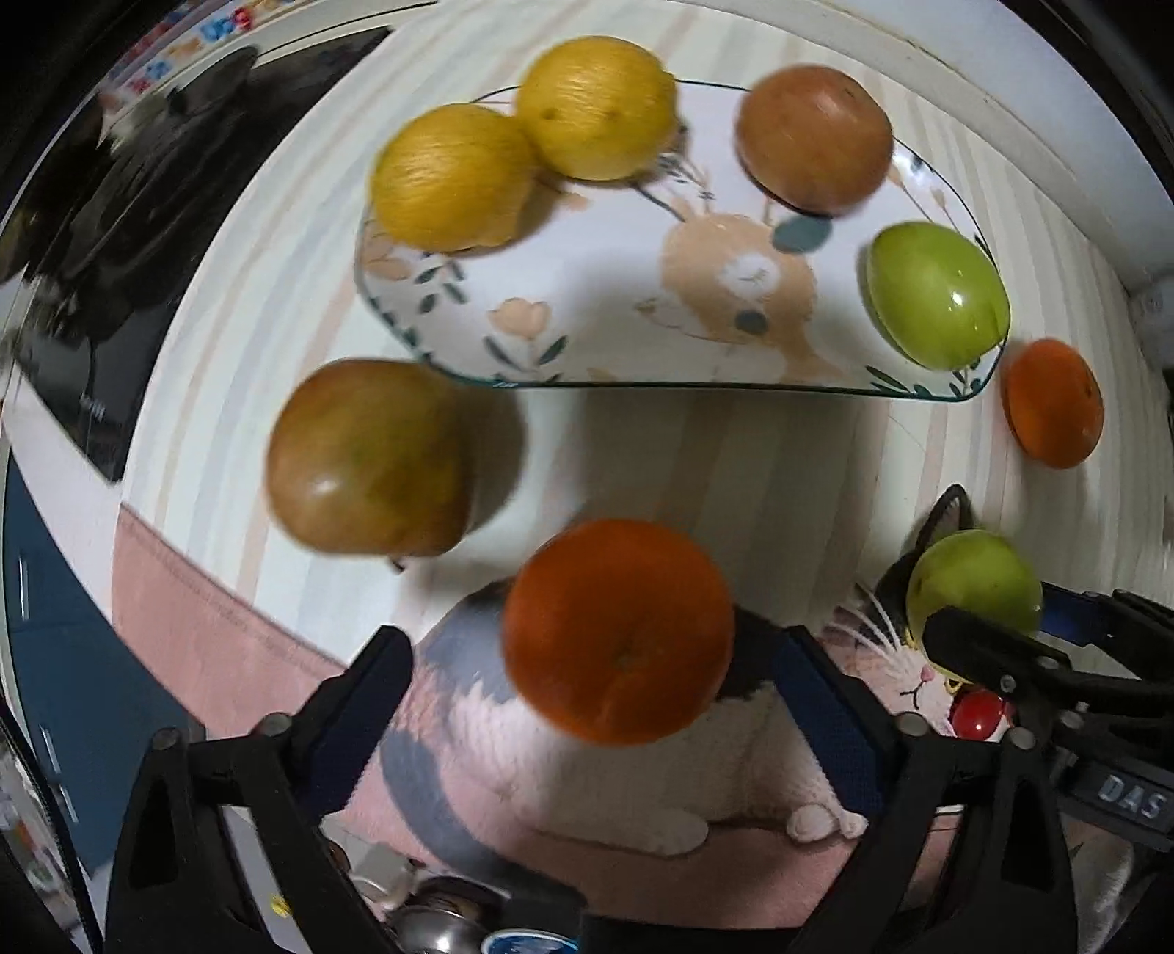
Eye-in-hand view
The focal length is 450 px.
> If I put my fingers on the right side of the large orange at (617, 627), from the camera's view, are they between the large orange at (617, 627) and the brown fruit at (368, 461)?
No.
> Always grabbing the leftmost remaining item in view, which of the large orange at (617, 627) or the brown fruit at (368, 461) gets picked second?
The large orange.
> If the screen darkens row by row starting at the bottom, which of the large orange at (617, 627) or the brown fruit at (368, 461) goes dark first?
The large orange.
